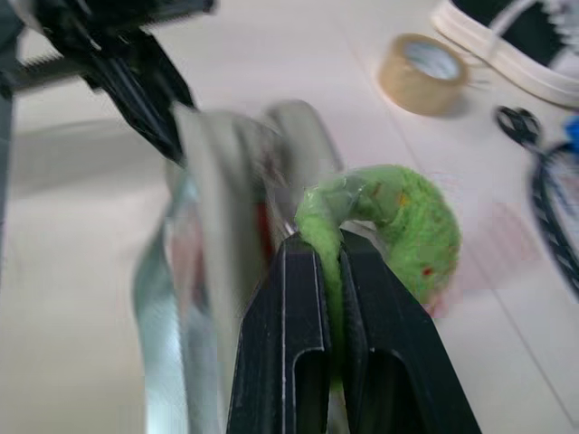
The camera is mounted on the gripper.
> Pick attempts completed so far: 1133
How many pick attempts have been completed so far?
So far, 1133 pick attempts have been completed.
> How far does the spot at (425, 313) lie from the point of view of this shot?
64 mm
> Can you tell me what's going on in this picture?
A dark gripper holds a soft green item with red spots near a greyish bag-like object, with a roll of tape and a shoe on the pale surface behind.
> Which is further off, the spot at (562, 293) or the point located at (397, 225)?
The spot at (562, 293)
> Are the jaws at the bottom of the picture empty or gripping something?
Gripping something
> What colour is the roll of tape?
The roll of tape is tan.
